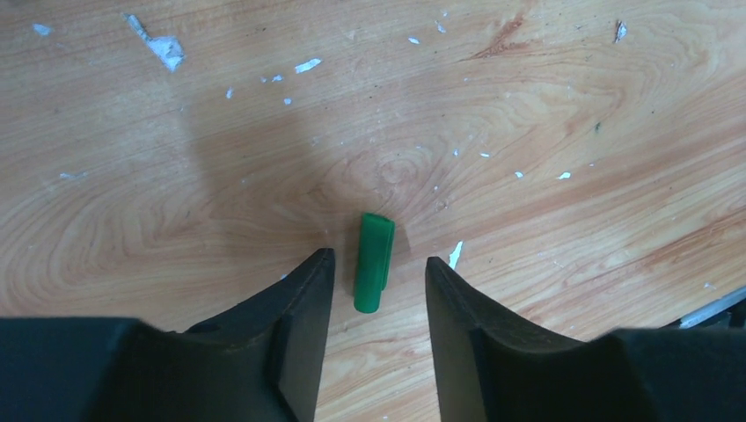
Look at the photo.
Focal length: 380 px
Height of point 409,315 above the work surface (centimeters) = 0.0
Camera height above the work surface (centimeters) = 13.3
